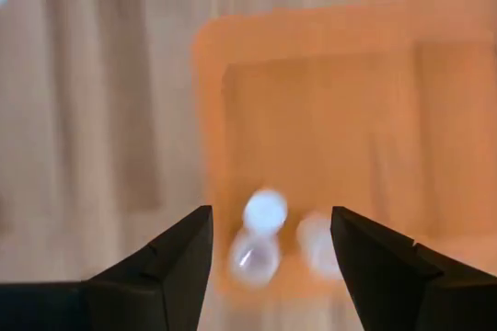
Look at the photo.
[request] Before grasping the translucent orange rectangular plastic bin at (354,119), what lateral and vertical alignment move is needed (centimetres)? Return JSON. Use signs: + is right and up.
[reply] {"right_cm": 7.8, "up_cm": 0.6}
[request] If we only count the gripper's forward direction, how far is the translucent orange rectangular plastic bin from the fingertips (centimetres)? Return JSON.
[reply] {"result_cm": 15.0}
